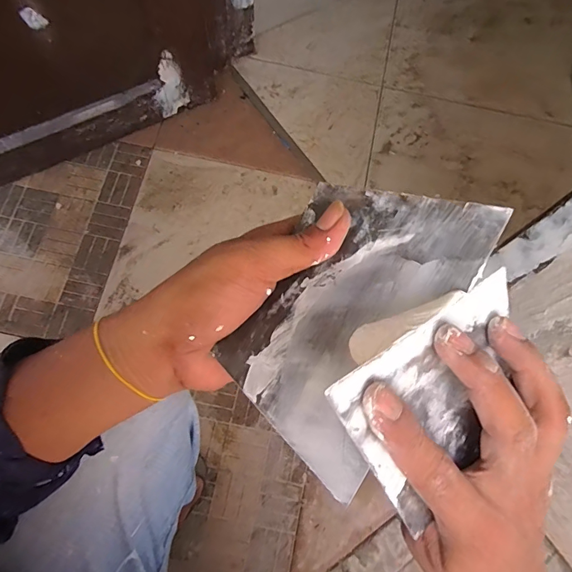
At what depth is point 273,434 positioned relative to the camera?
0.68 metres

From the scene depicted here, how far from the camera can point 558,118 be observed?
0.84 meters

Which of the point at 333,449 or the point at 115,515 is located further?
the point at 115,515

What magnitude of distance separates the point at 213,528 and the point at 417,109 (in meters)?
0.82

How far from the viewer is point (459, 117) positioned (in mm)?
840

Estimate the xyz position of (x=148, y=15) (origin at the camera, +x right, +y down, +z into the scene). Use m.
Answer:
(-0.208, -0.410, 0.640)

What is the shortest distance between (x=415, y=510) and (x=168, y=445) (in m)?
0.21

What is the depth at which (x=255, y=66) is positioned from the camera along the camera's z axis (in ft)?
2.76

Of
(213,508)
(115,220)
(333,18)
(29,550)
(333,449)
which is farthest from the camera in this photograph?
(333,18)

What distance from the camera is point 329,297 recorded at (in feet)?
0.72

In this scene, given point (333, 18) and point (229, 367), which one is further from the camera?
point (333, 18)

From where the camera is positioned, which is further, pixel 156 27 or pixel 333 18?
pixel 333 18

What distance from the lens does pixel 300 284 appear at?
0.746 ft

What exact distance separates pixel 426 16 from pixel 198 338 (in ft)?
3.21

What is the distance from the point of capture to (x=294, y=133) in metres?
0.81

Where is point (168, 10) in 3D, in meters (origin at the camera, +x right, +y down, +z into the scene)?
(-0.178, -0.417, 0.639)

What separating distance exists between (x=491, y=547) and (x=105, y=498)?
26.6cm

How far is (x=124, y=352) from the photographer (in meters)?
0.23

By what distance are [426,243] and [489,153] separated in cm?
72.4

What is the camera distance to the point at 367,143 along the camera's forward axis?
2.637 feet

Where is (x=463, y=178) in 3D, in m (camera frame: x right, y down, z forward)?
(0.334, -0.203, 0.796)

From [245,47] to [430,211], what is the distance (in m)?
0.77

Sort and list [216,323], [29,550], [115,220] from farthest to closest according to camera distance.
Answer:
[115,220]
[29,550]
[216,323]
